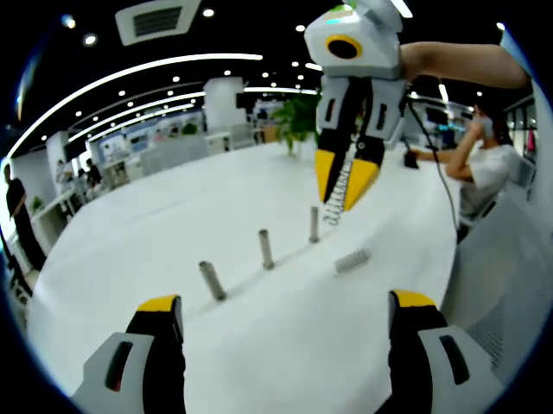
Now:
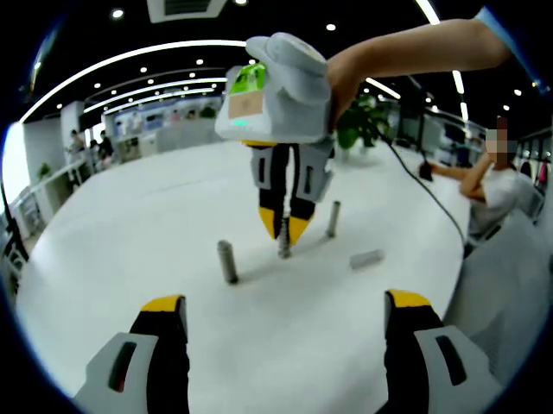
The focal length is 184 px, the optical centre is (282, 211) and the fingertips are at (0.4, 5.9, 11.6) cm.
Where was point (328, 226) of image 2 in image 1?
[310, 232]
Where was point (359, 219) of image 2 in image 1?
[341, 221]
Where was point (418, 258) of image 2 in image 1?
[408, 252]
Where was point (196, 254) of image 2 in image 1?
[184, 275]
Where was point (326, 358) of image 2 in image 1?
[318, 364]
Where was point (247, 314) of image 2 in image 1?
[237, 327]
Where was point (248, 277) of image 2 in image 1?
[234, 292]
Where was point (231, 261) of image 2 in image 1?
[215, 279]
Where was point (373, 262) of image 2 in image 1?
[359, 263]
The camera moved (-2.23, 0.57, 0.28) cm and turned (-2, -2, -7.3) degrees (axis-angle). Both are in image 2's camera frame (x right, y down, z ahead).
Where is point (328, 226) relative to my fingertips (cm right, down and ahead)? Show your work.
Match in image 1: (310, 232)
Lens distortion: too large to triangulate
Depth ≈ 27.4 cm
Right of the camera ≈ 7.1 cm
Down from the camera ≈ 2.3 cm
Offset = (right, down, depth) - fingertips = (7.1, 2.3, 27.4) - (0.4, 5.9, 11.6) = (6.7, -3.6, 15.8) cm
If I closed now, would that point be between the fingertips? no
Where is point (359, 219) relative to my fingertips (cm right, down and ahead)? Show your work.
Match in image 1: (341, 221)
Lens distortion: too large to triangulate
Depth ≈ 32.3 cm
Right of the camera ≈ 14.4 cm
Down from the camera ≈ 1.5 cm
Offset = (right, down, depth) - fingertips = (14.4, 1.5, 32.3) - (0.4, 5.9, 11.6) = (14.0, -4.4, 20.7) cm
If I closed now, would that point be between the fingertips? no
